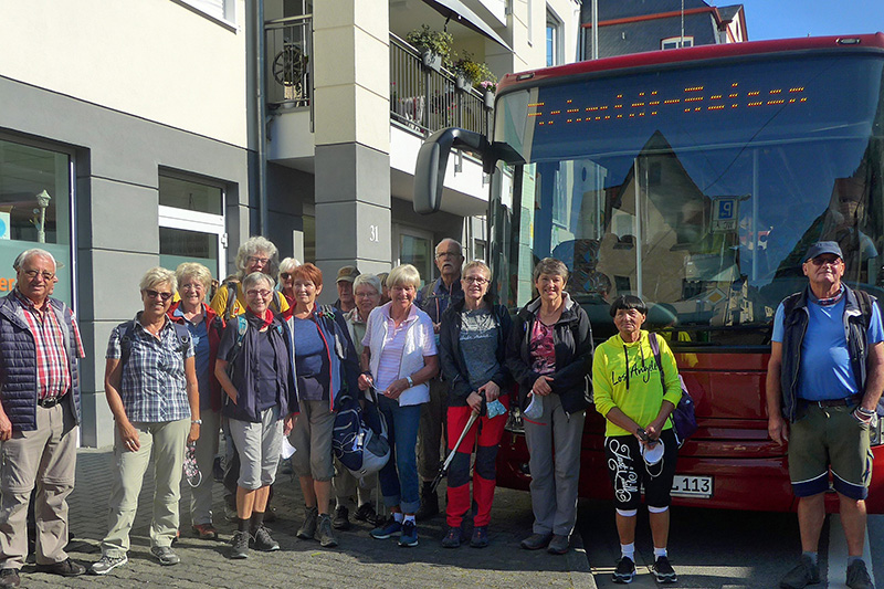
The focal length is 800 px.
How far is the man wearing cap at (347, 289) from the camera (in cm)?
646.5
